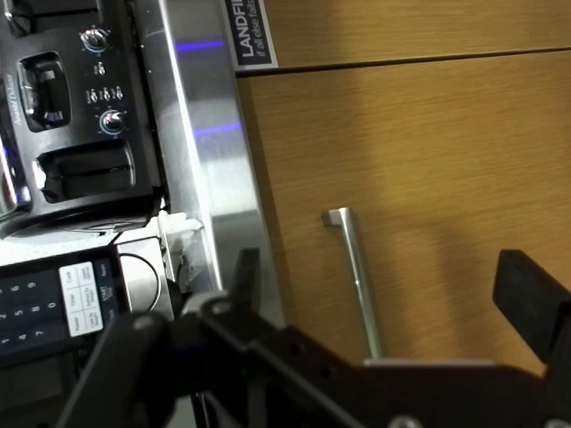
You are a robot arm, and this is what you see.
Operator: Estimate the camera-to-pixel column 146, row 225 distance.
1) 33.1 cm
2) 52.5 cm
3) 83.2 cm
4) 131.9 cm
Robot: 2) 52.5 cm
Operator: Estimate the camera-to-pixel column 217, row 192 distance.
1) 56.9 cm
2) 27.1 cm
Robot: 2) 27.1 cm
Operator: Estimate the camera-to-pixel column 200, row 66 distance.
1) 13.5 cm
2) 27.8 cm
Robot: 2) 27.8 cm
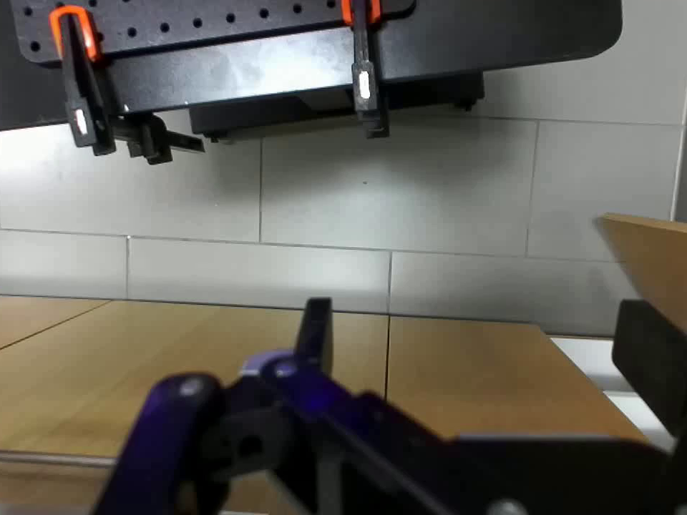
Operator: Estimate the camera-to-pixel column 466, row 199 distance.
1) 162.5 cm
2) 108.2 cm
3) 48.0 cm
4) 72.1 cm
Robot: 2) 108.2 cm
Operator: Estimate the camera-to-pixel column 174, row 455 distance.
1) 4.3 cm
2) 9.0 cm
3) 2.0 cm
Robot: 2) 9.0 cm
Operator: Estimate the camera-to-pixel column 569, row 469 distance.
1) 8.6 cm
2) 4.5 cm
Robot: 1) 8.6 cm
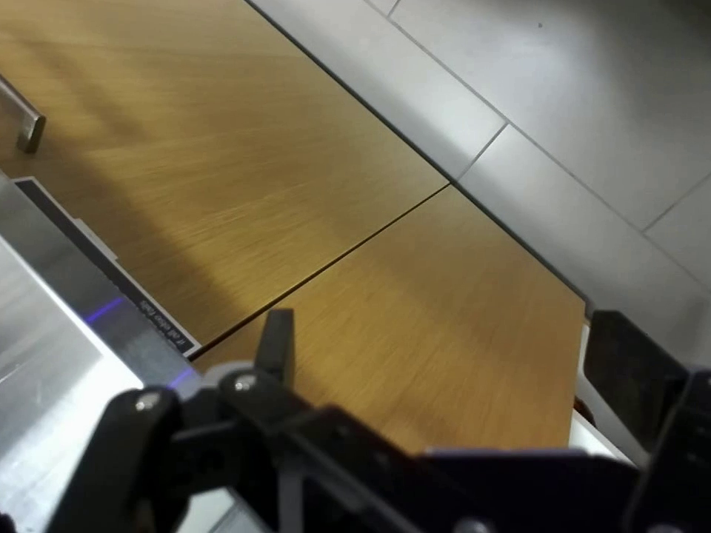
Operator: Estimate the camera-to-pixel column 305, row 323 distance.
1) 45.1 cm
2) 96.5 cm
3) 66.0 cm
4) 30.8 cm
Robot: 1) 45.1 cm
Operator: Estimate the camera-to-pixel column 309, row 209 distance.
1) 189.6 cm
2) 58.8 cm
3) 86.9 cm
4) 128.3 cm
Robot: 2) 58.8 cm
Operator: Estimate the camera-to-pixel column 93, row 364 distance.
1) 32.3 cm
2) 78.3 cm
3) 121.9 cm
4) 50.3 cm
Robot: 1) 32.3 cm
